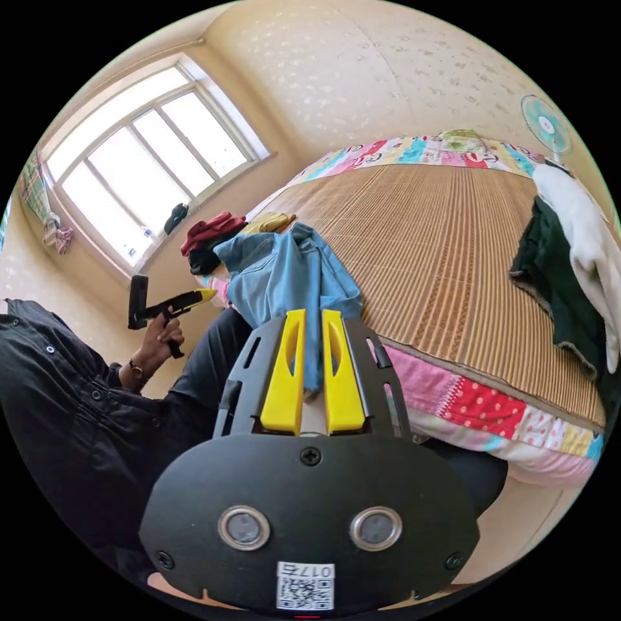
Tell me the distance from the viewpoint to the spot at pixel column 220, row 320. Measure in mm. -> ~482mm.
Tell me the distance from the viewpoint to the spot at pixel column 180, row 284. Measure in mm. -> ~1244mm.
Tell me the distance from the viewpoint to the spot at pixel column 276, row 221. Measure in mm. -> ~603mm.
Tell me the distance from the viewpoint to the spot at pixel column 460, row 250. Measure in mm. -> ~251mm.
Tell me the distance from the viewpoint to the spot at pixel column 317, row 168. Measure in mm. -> ~1039mm.
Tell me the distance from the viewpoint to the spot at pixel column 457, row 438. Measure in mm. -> ~154mm.
